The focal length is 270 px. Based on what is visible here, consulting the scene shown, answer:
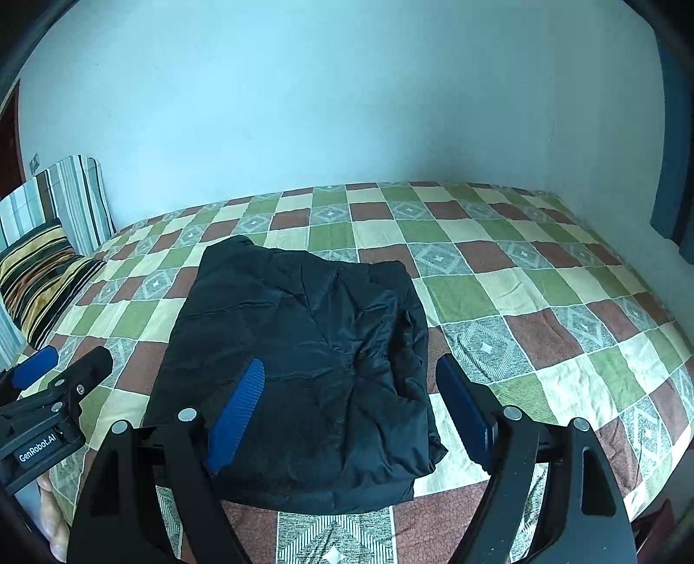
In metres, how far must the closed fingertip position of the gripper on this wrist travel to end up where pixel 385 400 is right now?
0.072

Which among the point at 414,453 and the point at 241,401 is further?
the point at 414,453

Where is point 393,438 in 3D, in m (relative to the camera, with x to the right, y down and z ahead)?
(0.028, 0.099, 0.156)

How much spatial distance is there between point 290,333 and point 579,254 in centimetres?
65.9

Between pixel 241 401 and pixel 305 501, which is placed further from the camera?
pixel 305 501

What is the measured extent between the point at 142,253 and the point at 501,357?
0.912 metres

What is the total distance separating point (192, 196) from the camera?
0.838 metres

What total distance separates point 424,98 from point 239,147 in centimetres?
63.0

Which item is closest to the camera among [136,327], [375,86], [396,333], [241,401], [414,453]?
[241,401]

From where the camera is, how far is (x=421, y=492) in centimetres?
18.3

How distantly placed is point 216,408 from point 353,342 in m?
0.186

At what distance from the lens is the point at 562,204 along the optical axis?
710 mm

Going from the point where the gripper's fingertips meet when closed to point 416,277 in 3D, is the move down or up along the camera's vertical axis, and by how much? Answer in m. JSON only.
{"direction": "up", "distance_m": 0.056}

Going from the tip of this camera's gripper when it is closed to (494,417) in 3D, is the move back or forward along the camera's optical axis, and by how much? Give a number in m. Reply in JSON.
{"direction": "back", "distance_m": 0.061}

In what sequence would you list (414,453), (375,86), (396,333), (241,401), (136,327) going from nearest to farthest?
(241,401) < (414,453) < (396,333) < (136,327) < (375,86)

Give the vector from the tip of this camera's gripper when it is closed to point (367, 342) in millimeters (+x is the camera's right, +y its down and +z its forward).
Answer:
(14, 15, 124)

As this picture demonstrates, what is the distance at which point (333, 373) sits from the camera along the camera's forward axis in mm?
206

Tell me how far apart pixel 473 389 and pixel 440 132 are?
2.896 ft

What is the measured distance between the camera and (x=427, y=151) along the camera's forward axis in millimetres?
770

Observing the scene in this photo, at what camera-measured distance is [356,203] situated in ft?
2.278

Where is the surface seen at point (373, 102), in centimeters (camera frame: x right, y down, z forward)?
(6.7, -58.1, 67.9)

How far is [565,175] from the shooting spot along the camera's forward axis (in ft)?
2.227

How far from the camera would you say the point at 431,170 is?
0.808m

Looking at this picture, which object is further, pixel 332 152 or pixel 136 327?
pixel 332 152

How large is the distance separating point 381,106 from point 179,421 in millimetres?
887

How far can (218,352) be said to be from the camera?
0.215 meters

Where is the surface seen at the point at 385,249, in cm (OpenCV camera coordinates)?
(6.6, -7.9, 51.6)
